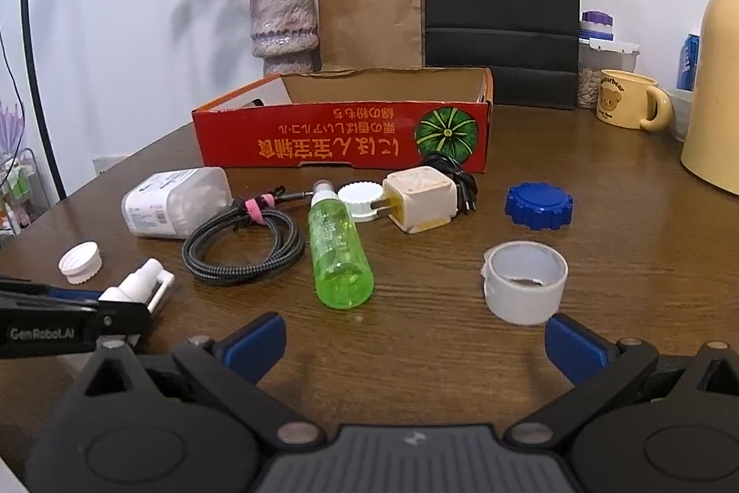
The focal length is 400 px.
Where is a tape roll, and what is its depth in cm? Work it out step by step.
Location: (518, 269)
Edge pixels: (482, 275), (563, 290)
Span in the image = √((563 − 482)² + (290 − 275)²) = 82 px
True span ≈ 4.4 cm
Distance = focal length × true span / span in the image = 400 × 4.4 / 82 = 21.5 cm
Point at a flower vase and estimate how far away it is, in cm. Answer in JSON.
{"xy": [283, 17], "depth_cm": 62.2}
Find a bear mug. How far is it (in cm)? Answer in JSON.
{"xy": [631, 100], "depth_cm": 50.9}
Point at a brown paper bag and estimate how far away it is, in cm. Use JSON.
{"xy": [369, 1], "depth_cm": 63.6}
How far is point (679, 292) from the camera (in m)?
0.217
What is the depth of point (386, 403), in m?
0.165
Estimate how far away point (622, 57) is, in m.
0.558
